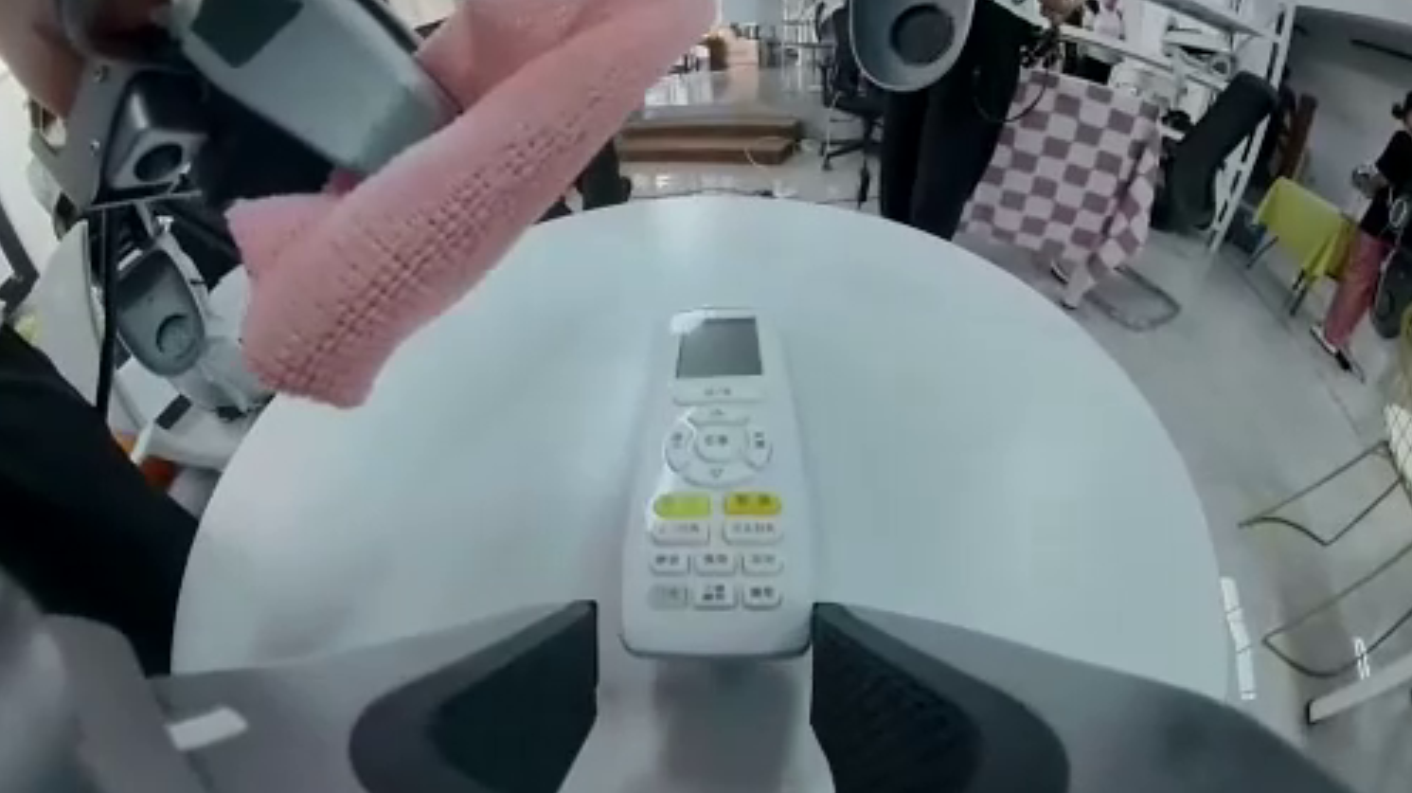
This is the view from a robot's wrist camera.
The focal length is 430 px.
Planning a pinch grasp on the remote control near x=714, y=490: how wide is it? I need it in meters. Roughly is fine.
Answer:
roughly 0.05 meters
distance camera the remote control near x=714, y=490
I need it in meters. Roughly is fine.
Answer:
roughly 0.13 meters
